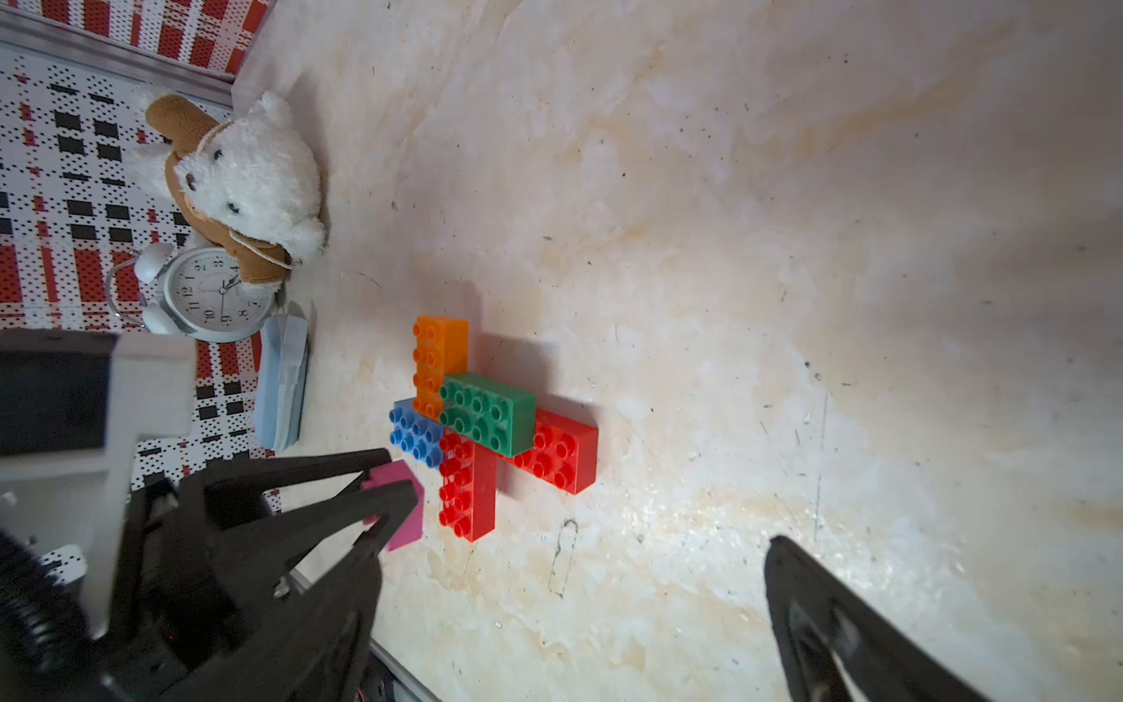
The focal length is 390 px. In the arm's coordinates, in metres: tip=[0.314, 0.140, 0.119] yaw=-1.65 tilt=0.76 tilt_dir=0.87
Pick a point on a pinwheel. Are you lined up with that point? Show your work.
Pinwheel: pixel (487, 426)
Spot straight below the gripper: (716, 452)
Offset right in the image ≈ -0.117 m
Offset up in the image ≈ 0.000 m
Image right, in the arm's axes = (cos(yaw), sin(yaw)) = (cos(-1.65), sin(-1.65)) = (-0.079, -0.997)
Image up, in the arm's axes = (-sin(yaw), cos(yaw)) = (0.997, -0.079)
Move = offset right * image right + offset up * image up = -0.117 * (-0.079, -0.997) + 0.000 * (0.997, -0.079) = (0.009, 0.117) m
Target = tip + move = (0.314, 0.140) + (0.009, 0.117) = (0.323, 0.257) m
Distance to move = sqrt(0.009^2 + 0.117^2) = 0.117 m
Lined up (within 0.02 m)? 0.117 >= 0.02, so no
